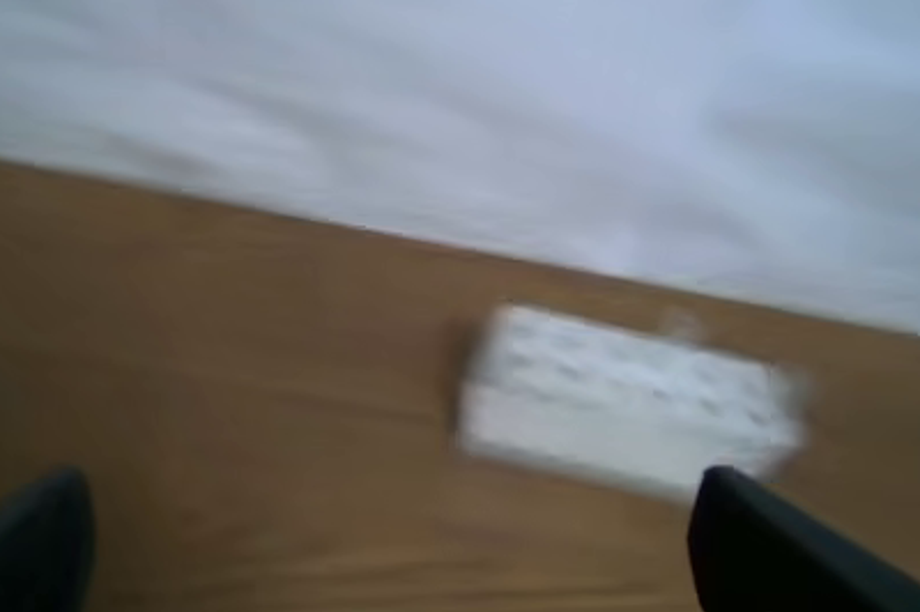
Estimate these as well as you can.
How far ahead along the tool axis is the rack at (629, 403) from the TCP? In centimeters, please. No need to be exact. 28 cm
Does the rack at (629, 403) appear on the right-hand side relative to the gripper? yes
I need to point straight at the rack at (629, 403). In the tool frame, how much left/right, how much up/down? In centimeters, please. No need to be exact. 13 cm to the right and 21 cm down
